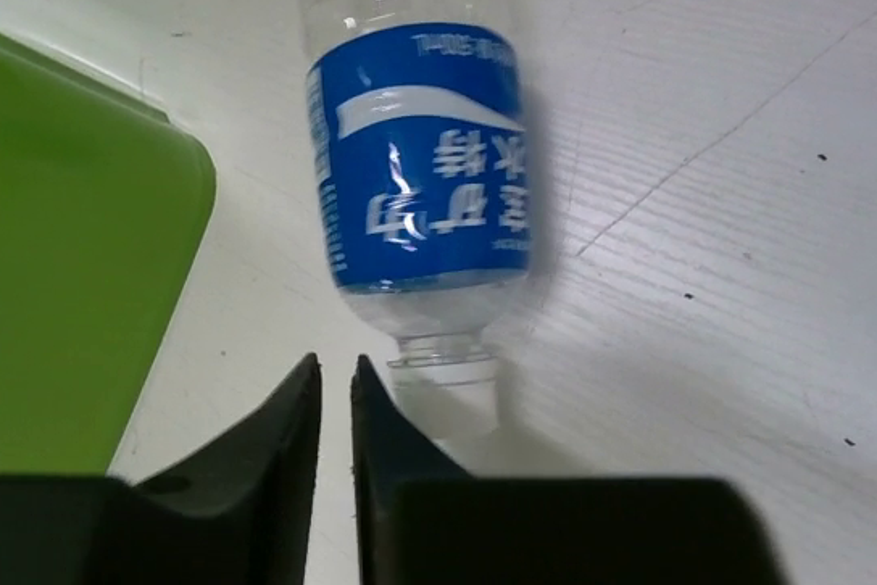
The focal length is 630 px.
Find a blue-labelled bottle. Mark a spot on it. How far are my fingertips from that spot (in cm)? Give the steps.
Where the fingertips would meet: at (336, 368), depth ≈ 14.9 cm
Blue-labelled bottle: at (415, 82), depth ≈ 16.8 cm
Forward = object depth - fingertip depth = 16.8 - 14.9 = 1.9 cm
Right of the fingertips ≈ 2.0 cm
Down from the fingertips ≈ -7.4 cm
Total distance = sqrt(forward^2 + right^2 + down^2) = sqrt(1.9^2 + 2.0^2 + (-7.4)^2) = 7.9 cm
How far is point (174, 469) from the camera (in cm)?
8.4
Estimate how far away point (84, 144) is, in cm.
21.4
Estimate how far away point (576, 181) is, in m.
0.207
